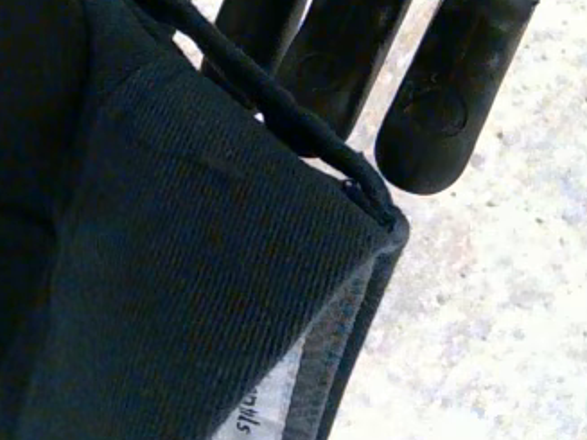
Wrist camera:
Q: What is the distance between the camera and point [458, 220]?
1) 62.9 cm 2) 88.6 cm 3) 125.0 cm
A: 1) 62.9 cm
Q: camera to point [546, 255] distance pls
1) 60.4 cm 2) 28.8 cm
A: 1) 60.4 cm
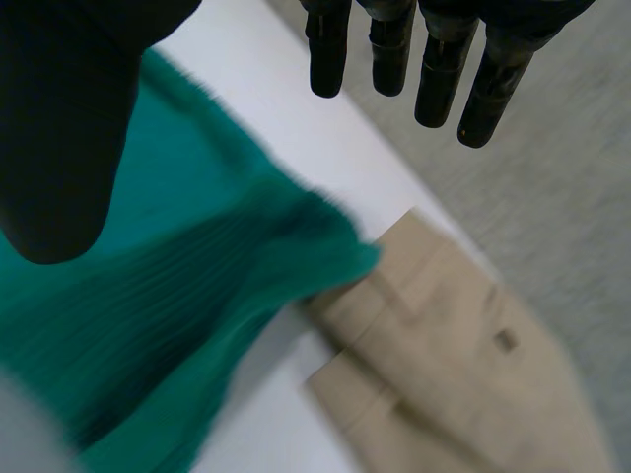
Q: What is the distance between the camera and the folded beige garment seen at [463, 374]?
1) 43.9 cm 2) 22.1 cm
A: 2) 22.1 cm
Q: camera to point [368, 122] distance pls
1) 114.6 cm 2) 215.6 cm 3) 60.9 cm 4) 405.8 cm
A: 3) 60.9 cm
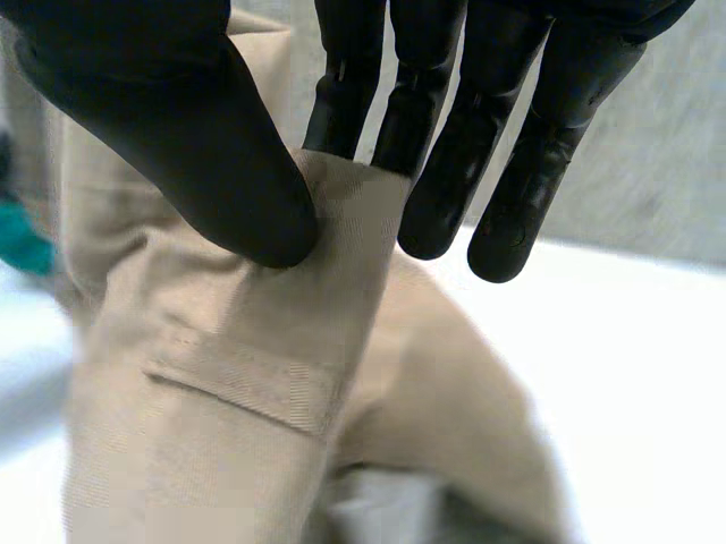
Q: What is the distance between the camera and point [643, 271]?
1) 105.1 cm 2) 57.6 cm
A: 2) 57.6 cm
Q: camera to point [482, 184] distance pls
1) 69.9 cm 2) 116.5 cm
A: 1) 69.9 cm
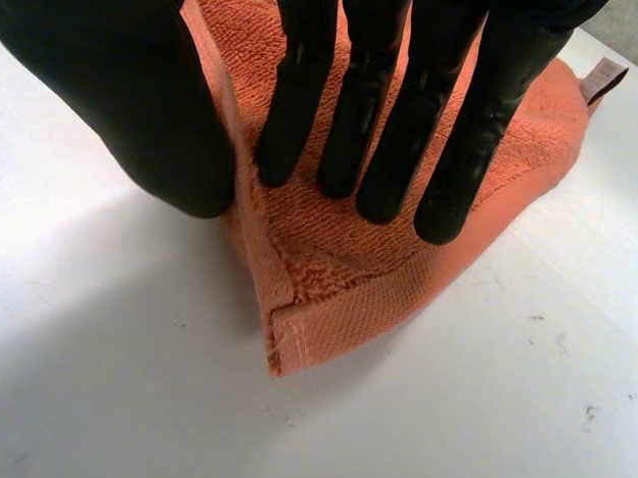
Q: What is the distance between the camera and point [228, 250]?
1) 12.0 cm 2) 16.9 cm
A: 1) 12.0 cm
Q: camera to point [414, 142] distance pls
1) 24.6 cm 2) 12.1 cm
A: 2) 12.1 cm
